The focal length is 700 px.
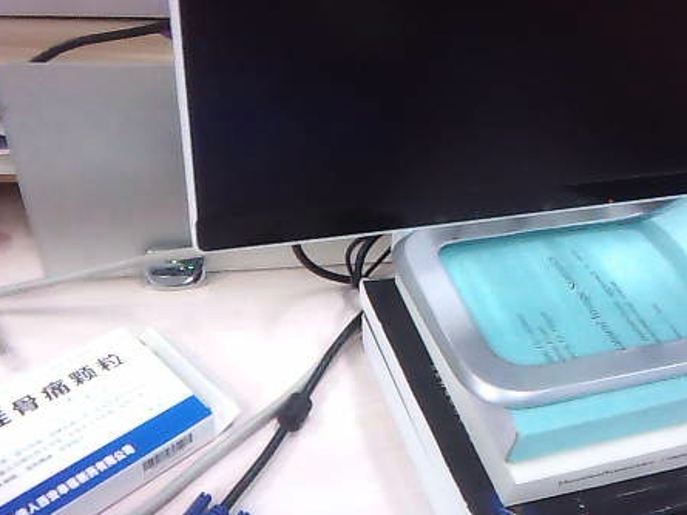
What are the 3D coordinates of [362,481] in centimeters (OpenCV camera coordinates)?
(1.1, 13.3, 40.9)

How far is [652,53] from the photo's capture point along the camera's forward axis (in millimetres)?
286

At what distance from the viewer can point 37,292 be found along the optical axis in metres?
0.520

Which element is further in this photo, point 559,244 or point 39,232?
point 39,232

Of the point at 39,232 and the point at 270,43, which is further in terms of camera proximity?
the point at 39,232

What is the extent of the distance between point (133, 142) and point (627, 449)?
1.165 feet

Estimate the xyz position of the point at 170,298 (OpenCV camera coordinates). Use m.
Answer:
(-0.126, 0.030, 0.524)

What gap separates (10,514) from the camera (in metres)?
0.357

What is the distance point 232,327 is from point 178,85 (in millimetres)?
286

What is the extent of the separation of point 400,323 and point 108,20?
0.331m

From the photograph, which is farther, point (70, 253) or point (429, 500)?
point (70, 253)

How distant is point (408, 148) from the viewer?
279 mm

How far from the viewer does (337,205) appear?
286mm

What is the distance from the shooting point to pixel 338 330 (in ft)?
1.667

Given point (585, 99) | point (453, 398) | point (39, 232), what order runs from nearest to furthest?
1. point (585, 99)
2. point (453, 398)
3. point (39, 232)

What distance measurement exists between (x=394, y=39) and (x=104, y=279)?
358 millimetres

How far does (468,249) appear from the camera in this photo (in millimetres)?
432

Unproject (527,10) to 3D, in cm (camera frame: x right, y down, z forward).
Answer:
(6.7, -9.0, 25.8)

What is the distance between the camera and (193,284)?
53.7 cm

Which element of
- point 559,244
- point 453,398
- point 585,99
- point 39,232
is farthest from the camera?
point 39,232

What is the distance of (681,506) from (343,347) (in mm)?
237

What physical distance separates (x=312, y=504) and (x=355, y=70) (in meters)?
0.253

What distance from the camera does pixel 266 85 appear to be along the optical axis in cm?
24.7
